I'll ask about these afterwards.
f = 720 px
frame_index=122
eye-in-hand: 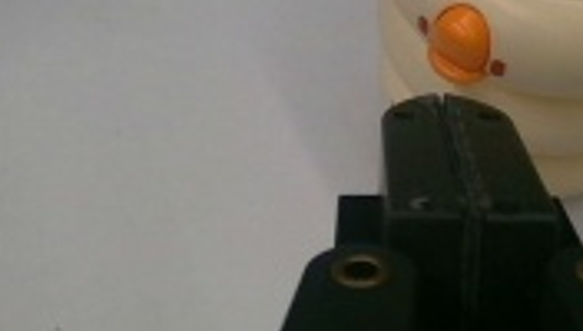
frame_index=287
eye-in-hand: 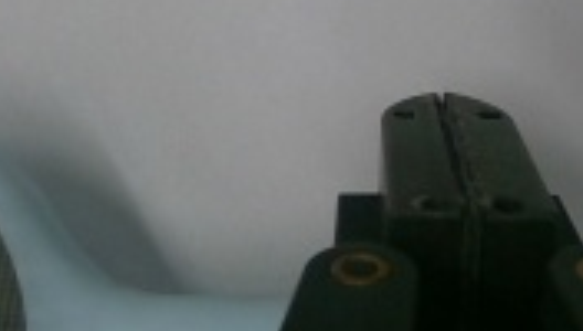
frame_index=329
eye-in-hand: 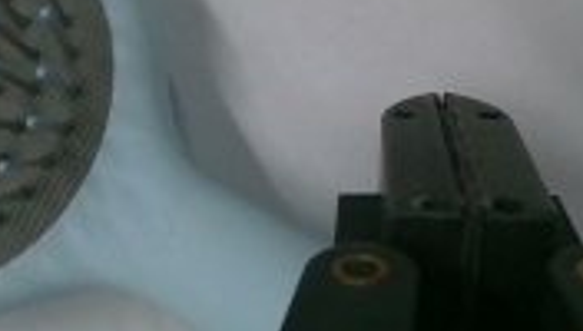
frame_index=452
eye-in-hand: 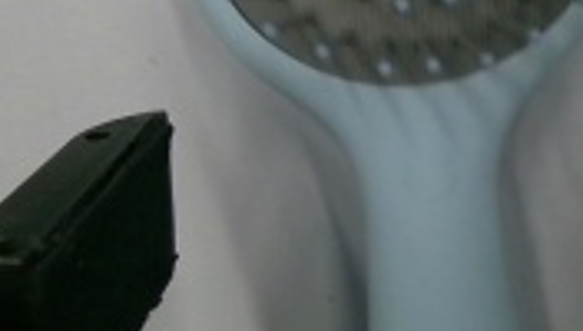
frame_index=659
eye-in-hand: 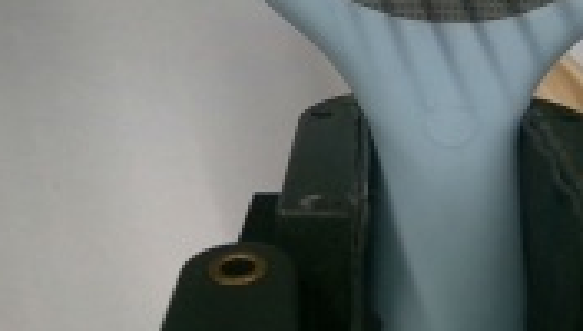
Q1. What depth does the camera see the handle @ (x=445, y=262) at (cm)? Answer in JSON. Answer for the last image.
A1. {"value_cm": 8.8}

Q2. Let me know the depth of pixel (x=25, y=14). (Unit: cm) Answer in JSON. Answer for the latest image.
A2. {"value_cm": 33.2}

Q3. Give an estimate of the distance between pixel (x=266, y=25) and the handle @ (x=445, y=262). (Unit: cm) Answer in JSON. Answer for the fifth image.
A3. {"value_cm": 27.4}

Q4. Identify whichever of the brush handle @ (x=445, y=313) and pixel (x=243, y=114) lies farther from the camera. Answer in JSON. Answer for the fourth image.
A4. {"value": "pixel (x=243, y=114)"}

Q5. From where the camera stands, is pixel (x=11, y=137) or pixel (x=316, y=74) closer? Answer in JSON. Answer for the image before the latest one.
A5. {"value": "pixel (x=316, y=74)"}

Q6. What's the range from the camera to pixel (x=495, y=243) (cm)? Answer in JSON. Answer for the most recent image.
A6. {"value_cm": 8.8}

